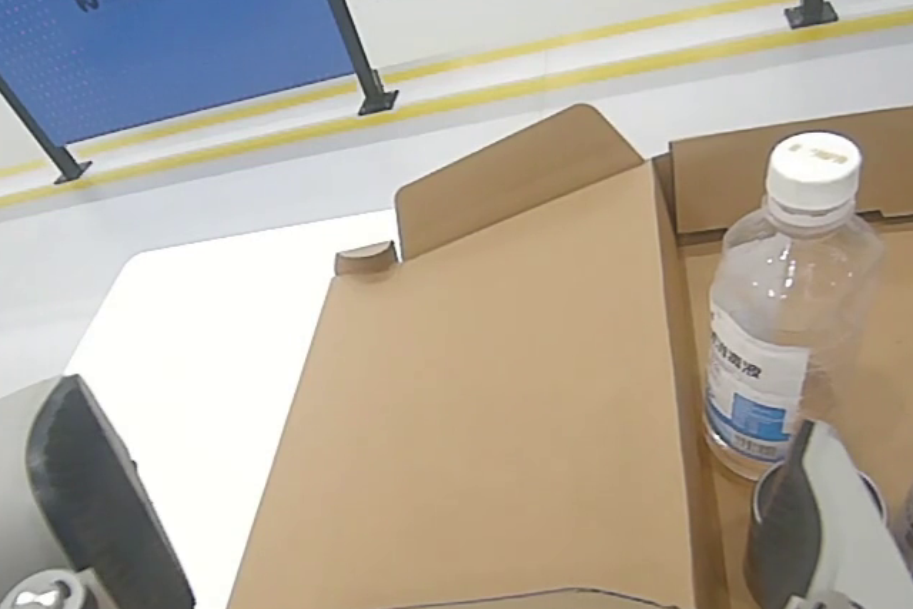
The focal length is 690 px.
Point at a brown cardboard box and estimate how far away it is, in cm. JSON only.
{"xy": [494, 452], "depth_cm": 37.2}
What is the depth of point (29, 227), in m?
2.662
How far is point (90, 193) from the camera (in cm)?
268.0
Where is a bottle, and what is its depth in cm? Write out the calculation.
Pixel: (798, 270)
Edges: (713, 283), (860, 326)
Size in pixels = √((860 - 713)² + (326 - 283)²) = 153 px
True size ≈ 5.8 cm
Depth = focal length · true size / size in pixels = 690 · 5.8 / 153 = 26.2 cm
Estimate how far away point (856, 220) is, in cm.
25.9
